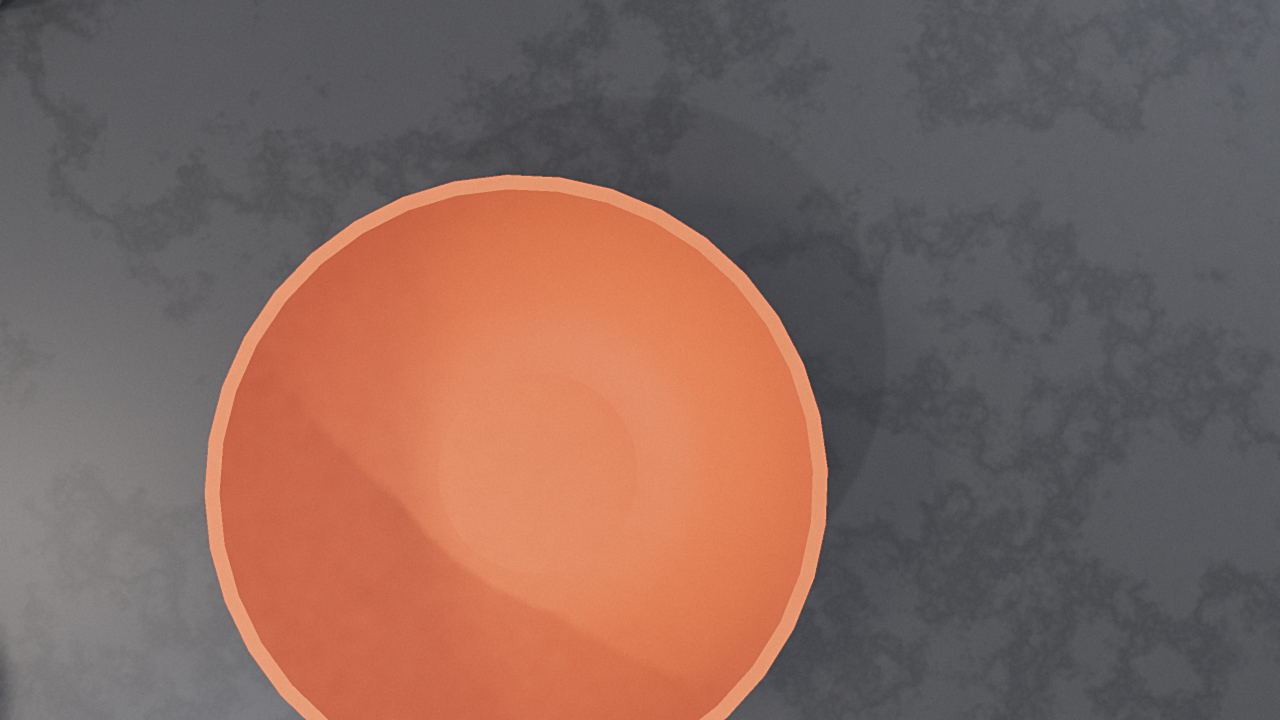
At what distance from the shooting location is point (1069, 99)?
0.27 meters

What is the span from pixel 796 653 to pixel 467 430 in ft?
0.33

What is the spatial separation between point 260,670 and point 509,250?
12.3 cm

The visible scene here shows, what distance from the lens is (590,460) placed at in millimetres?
257

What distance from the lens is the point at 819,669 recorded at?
0.26 m

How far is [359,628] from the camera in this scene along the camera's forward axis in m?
0.24

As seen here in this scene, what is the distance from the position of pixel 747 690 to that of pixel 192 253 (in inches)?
6.88

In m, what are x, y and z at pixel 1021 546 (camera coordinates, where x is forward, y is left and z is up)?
(0.260, -0.096, -0.047)

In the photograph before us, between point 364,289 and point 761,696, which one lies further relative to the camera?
point 761,696

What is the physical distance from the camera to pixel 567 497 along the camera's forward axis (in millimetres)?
256

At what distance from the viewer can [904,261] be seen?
264 millimetres

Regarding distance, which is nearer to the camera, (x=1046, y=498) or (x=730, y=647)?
(x=730, y=647)

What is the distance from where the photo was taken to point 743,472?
9.51 inches

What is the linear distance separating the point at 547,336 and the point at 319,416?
2.27 inches

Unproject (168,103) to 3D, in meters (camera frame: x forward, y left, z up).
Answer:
(0.267, 0.122, 0.066)

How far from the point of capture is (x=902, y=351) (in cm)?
26.3

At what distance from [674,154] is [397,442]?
10.1 centimetres

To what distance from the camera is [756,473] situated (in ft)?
0.78

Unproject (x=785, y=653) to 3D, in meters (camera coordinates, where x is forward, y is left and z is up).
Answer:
(0.258, -0.036, -0.073)

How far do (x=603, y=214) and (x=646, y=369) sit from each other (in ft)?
0.16

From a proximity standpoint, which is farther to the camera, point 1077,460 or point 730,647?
point 1077,460
